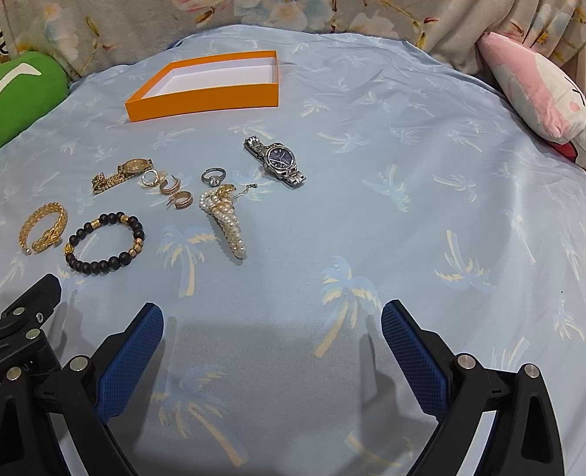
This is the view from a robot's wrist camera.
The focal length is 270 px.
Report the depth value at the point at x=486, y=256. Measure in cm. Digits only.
15.8
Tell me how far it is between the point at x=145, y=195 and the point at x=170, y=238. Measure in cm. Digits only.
6.0
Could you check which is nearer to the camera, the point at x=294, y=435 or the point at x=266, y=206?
point at x=294, y=435
